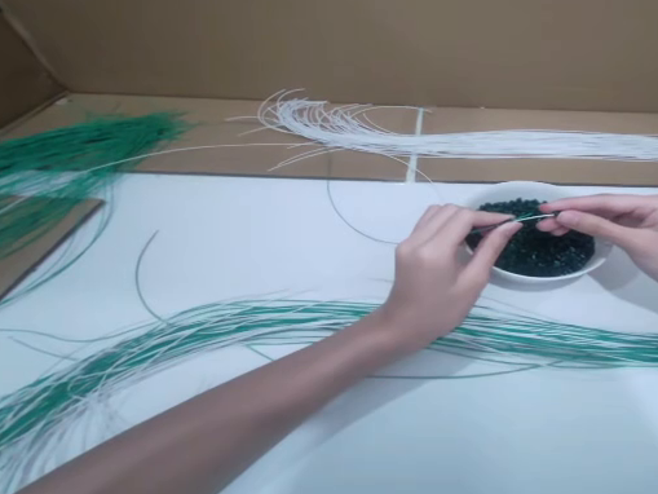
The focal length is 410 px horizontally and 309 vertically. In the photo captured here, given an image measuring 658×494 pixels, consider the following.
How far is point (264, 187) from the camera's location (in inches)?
16.49

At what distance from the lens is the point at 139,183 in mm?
448

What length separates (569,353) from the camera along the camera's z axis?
26.0cm

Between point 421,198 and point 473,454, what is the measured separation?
0.238 metres

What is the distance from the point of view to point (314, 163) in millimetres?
427

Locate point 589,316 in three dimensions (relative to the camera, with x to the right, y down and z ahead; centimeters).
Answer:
(18.0, 7.0, 27.2)

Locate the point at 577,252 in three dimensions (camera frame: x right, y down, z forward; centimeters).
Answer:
(17.7, 1.2, 27.2)

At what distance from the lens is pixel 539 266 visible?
282 millimetres

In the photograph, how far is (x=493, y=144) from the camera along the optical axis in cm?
39.7

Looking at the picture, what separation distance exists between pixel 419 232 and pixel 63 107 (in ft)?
1.724

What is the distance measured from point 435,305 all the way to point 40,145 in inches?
18.13

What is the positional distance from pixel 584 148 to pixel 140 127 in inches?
19.07

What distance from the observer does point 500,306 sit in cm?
29.3

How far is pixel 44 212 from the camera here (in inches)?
17.21

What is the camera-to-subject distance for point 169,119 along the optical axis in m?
0.508

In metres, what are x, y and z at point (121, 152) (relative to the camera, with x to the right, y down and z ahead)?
(-0.203, -0.132, 0.477)
